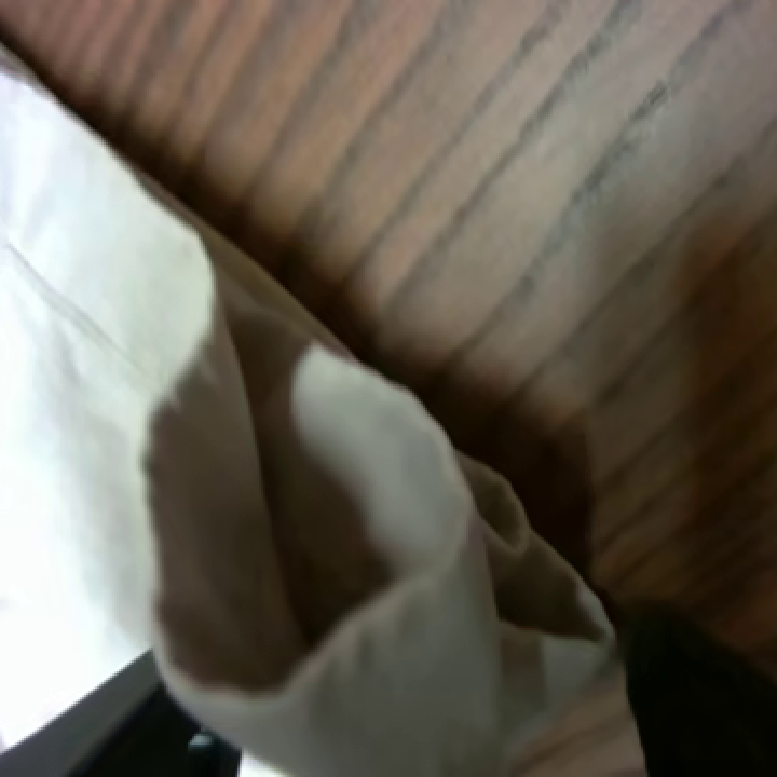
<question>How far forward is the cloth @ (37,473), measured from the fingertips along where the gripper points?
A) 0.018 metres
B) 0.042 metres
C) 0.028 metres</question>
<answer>B) 0.042 metres</answer>
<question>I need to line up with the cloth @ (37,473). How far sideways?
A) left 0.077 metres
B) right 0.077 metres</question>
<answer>A) left 0.077 metres</answer>
